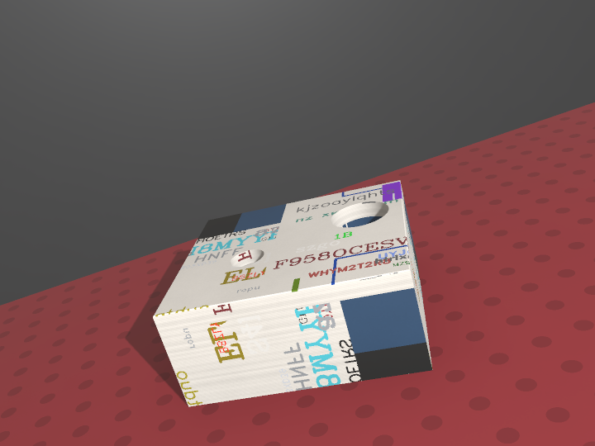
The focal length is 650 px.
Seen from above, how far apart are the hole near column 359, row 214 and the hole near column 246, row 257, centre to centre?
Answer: Approx. 0.062 metres
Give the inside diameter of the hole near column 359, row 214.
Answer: Approx. 0.030 metres
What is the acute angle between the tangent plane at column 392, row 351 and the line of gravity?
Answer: Approx. 0 deg
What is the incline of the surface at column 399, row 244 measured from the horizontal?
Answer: Approx. 0 deg
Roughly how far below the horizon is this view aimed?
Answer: Approx. 22 deg
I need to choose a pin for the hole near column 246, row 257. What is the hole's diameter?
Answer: Approx. 0.018 metres
